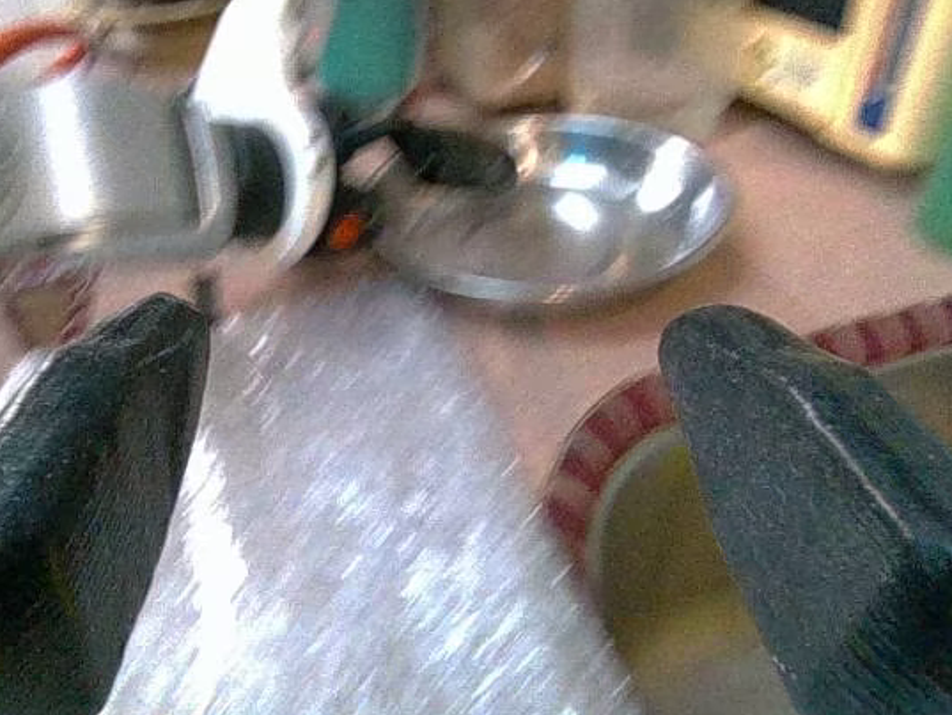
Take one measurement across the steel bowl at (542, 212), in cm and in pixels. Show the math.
True size ≈ 14.8 cm
Edges: (383, 212), (731, 212)
Size in pixels = 731 − 383 = 348 px
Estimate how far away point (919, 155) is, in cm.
31.1
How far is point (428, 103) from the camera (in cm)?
49.7
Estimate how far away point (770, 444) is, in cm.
7.3
